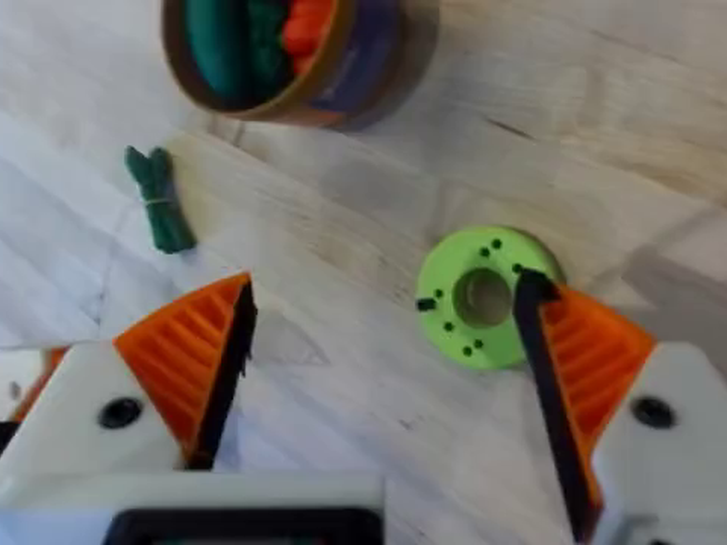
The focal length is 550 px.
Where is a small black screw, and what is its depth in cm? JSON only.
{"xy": [655, 414], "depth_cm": 15.8}
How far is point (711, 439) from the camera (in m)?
0.144
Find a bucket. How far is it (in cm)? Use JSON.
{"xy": [338, 88], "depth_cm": 33.2}
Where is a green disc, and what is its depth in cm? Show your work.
Location: (476, 262)
Opposite edges: (451, 358), (512, 231)
Span in the image = √((512 - 451)² + (358 - 231)²) = 141 px
Actual span ≈ 8.7 cm
Depth = focal length × actual span / span in the image = 550 × 8.7 / 141 = 33.9 cm
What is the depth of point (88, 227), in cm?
56.5
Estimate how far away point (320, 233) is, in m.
0.418
